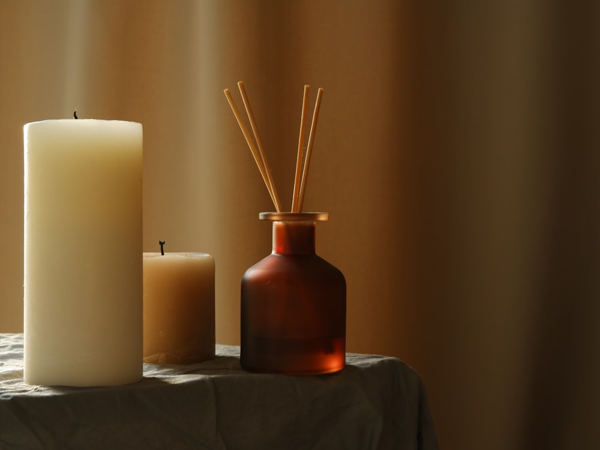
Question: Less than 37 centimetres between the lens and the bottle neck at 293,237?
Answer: no

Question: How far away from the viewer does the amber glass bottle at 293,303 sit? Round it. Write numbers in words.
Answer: sixty-three centimetres

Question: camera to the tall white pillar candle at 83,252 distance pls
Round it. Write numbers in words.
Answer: sixty centimetres

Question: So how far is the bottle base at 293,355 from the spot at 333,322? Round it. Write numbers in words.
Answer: three centimetres

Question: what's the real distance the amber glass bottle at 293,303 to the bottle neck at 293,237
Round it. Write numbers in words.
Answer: five centimetres

